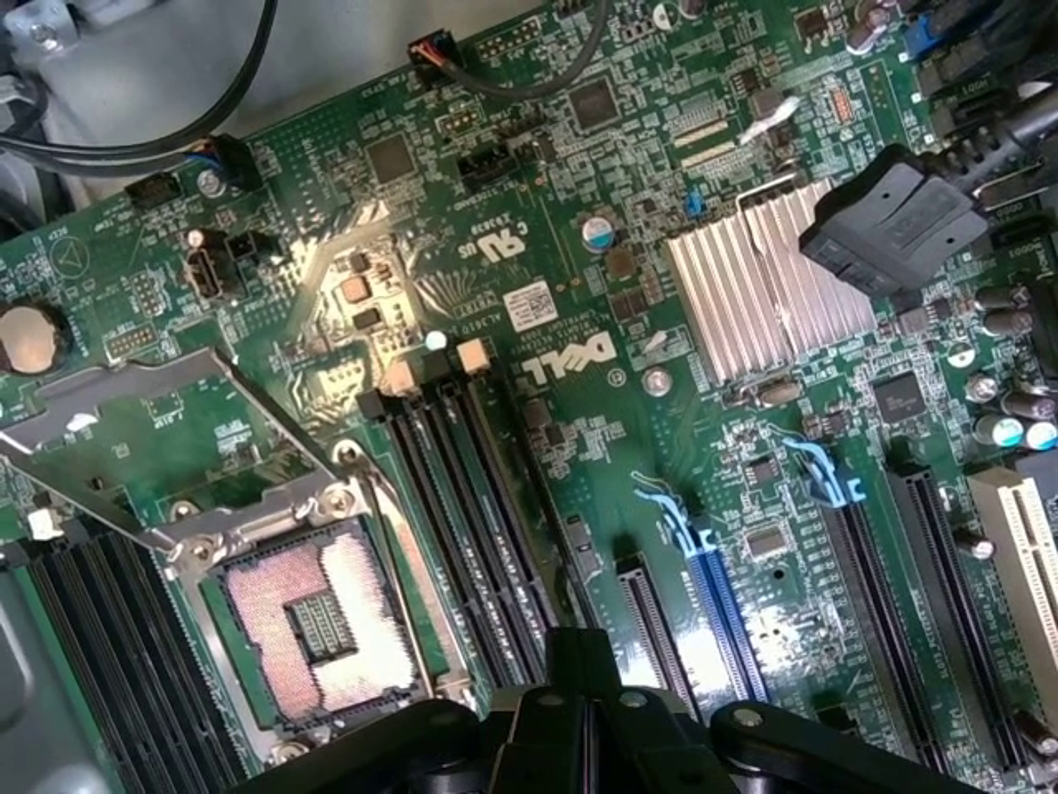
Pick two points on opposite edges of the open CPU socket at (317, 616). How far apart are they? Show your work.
Real size: about 5.9 cm
Edge pixels: (285, 539), (357, 712)
Size in the image = sqrt((357 - 285)^2 + (712 - 539)^2) = 187 px
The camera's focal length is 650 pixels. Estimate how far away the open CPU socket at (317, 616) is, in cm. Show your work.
Distance = focal length * real size / size in the image = 650 * 5.9 / 187 = 20.5 cm
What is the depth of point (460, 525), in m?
0.194
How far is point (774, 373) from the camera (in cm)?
18.2
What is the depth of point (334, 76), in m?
0.196
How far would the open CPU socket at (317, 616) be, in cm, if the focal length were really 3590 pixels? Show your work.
Distance = focal length * real size / size in the image = 3590 * 5.9 / 187 = 113.3 cm
